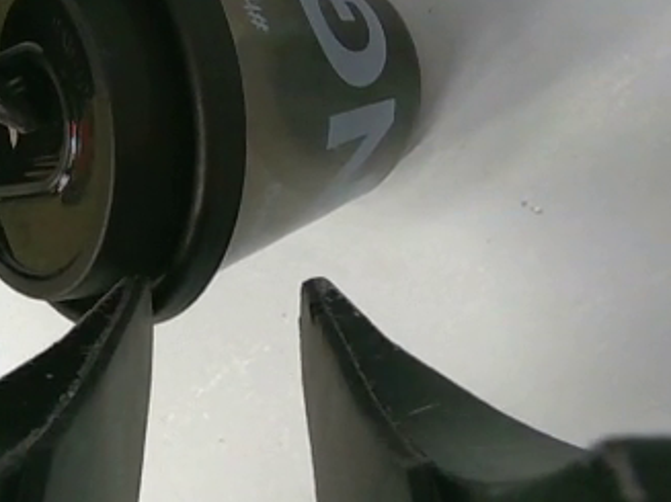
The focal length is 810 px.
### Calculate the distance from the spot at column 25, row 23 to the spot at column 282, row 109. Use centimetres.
5.5 centimetres

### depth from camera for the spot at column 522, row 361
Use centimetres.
22.4 centimetres

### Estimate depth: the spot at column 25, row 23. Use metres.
0.153 metres

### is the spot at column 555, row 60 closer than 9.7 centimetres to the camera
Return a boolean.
False

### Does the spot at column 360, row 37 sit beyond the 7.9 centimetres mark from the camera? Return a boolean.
True

